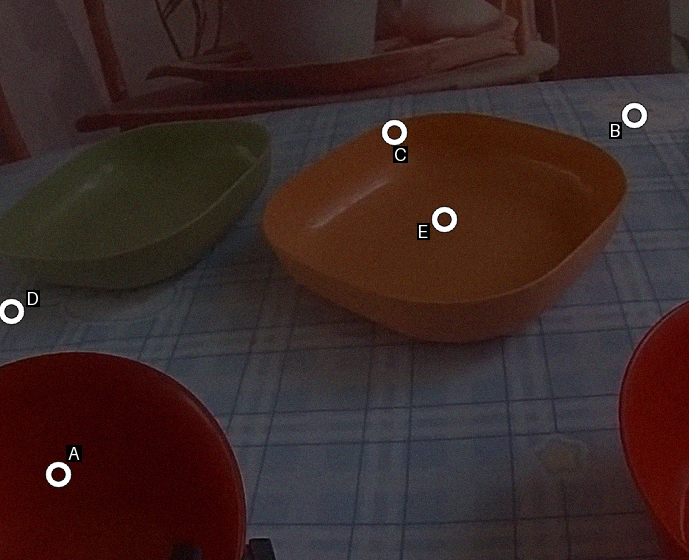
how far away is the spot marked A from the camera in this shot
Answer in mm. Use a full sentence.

The z-distance from the camera to the spot marked A is 183 millimeters.

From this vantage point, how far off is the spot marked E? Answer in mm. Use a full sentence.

The camera's distance to the spot marked E comes out to 351 millimeters.

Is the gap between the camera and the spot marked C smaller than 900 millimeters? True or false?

true

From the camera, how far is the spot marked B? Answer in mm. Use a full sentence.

The distance from the camera to the spot marked B is 430 millimeters.

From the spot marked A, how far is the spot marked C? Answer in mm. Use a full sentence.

The segment joining the spot marked A and the spot marked C has a length of 263 millimeters.

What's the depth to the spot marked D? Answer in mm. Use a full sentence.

Judging by eye, the spot marked D is 372 millimeters from the camera.

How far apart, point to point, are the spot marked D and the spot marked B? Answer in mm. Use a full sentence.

The Euclidean distance from the spot marked D to the spot marked B measures 389 millimeters.

